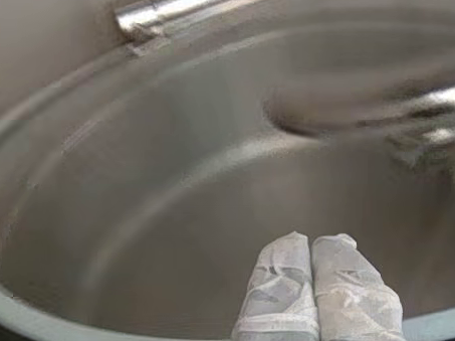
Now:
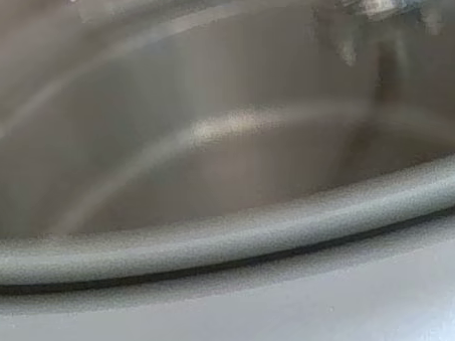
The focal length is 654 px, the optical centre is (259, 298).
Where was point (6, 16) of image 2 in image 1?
[62, 47]
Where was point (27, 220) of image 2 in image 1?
[86, 236]
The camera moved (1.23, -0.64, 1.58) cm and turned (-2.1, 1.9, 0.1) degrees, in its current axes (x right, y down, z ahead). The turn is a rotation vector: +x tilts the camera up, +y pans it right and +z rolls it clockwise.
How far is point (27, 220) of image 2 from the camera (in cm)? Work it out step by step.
Match in image 1: (86, 236)
Lens distortion: small
Corrected for the turn = (86, 236) rotated by (2.1, -1.9, -0.1) degrees = (62, 211)
Parallax in x = 62 - 27 = 35 px
Pixels from centre = 62 - 259 = -197 px
Depth = (focal length * move right - pixels from centre * move ahead) / parallax = (654 * 1.23 - (-197) * 1.58) / 35 = (804.42 - (-311.26)) / 35 = 1115.68 / 35 = 31.9 cm
